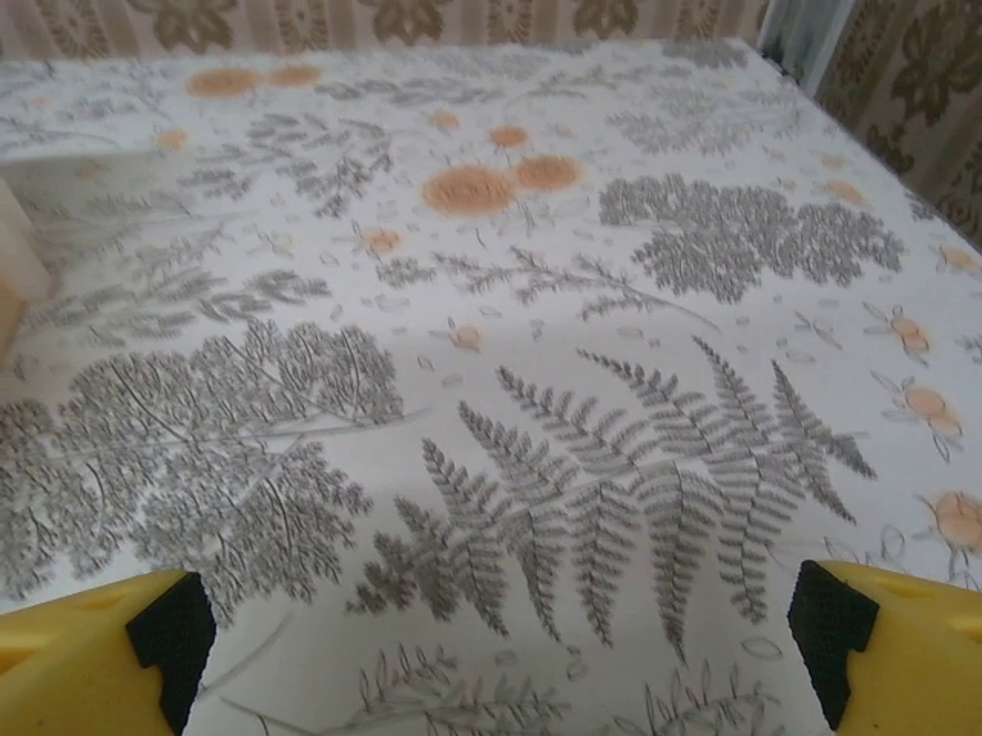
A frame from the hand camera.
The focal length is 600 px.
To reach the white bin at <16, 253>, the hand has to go left.
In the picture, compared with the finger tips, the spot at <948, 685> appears lower.
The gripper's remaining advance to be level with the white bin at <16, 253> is 132 mm.
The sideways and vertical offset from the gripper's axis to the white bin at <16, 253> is 164 mm to the left and 21 mm up.
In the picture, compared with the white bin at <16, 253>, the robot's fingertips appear lower.
